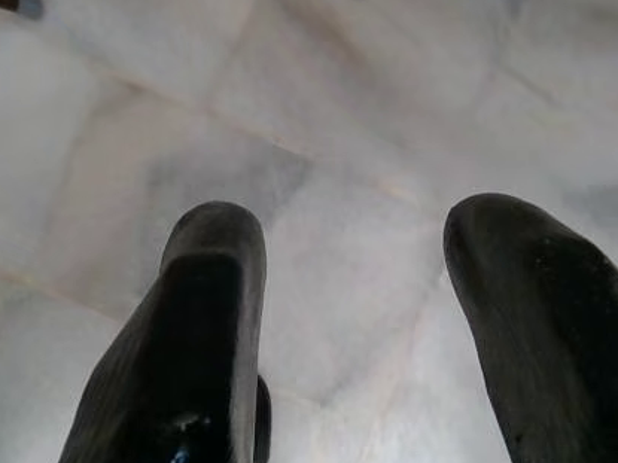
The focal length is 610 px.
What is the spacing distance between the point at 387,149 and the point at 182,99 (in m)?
0.241

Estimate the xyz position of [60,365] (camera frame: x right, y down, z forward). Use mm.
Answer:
(-269, 145, 642)

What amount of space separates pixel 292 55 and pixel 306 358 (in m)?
0.341

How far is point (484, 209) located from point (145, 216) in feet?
1.970

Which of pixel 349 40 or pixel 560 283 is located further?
pixel 349 40

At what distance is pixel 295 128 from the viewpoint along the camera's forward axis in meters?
0.682

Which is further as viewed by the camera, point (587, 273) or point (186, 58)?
point (186, 58)

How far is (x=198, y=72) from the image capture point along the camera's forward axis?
67.5cm

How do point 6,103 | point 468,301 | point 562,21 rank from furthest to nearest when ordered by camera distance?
1. point 562,21
2. point 6,103
3. point 468,301

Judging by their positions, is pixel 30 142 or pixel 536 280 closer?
pixel 536 280

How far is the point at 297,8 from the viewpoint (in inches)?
27.18

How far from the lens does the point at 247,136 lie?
2.220 feet

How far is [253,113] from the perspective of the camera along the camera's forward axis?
678 mm

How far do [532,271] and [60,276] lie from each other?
647mm

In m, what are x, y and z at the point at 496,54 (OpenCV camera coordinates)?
(0.220, -0.208, 0.712)

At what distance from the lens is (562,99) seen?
2.363 feet

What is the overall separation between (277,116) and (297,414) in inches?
12.99

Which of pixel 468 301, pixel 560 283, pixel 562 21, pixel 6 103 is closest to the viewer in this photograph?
pixel 560 283

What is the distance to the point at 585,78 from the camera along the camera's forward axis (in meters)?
0.728

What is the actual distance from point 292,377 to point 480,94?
0.387 metres

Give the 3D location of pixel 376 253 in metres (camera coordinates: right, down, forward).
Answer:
(0.074, 0.025, 0.683)

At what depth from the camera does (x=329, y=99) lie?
688 millimetres

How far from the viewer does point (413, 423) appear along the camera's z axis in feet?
2.220
